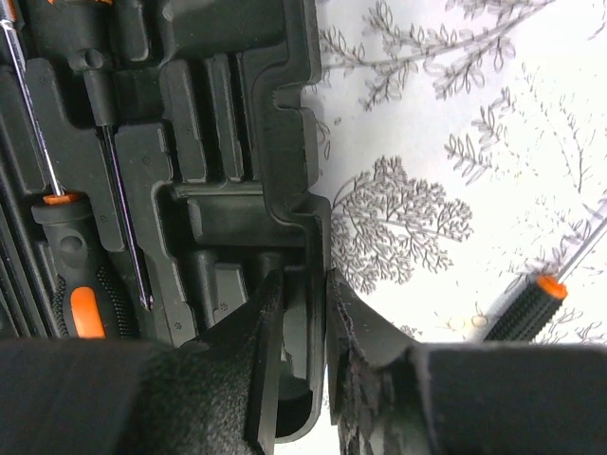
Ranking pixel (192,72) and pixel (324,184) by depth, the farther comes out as pixel (324,184).
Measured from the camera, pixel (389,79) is 5.2 in away.
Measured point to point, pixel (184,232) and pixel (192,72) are 2.5 in apart.
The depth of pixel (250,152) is 5.1 in.
